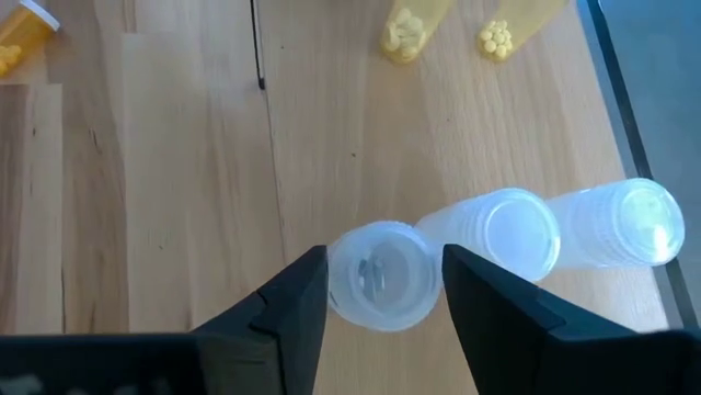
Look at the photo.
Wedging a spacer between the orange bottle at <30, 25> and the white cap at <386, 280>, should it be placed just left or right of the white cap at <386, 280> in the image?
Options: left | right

left

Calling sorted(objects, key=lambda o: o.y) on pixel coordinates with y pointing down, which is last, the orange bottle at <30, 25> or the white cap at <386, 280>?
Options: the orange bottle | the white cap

the white cap

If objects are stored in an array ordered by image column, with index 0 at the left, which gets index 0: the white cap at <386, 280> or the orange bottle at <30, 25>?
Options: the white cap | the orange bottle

the orange bottle

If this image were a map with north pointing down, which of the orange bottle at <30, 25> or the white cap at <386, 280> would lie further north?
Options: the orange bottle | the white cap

the white cap

